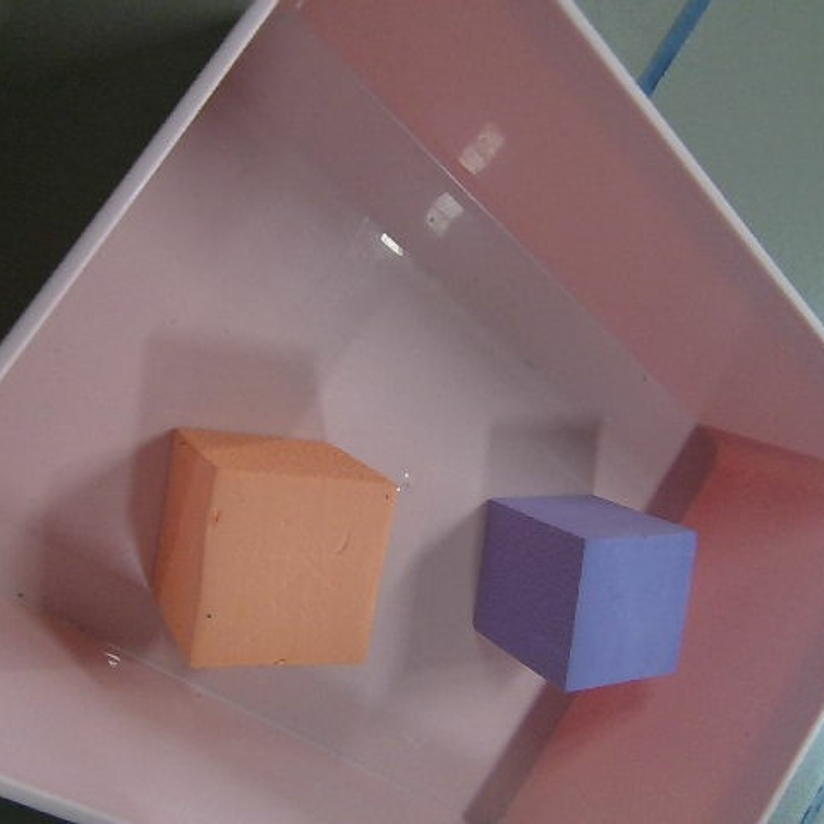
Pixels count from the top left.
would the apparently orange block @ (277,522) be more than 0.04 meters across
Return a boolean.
true

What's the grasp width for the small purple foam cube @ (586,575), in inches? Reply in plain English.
Edge to edge, the small purple foam cube @ (586,575) spans 3.3 inches.

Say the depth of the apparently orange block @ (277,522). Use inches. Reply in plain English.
From the viewpoint of this photo, the apparently orange block @ (277,522) is 9.6 inches away.

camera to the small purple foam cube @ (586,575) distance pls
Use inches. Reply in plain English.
Seen from the camera, the small purple foam cube @ (586,575) lies at a depth of 11.7 inches.

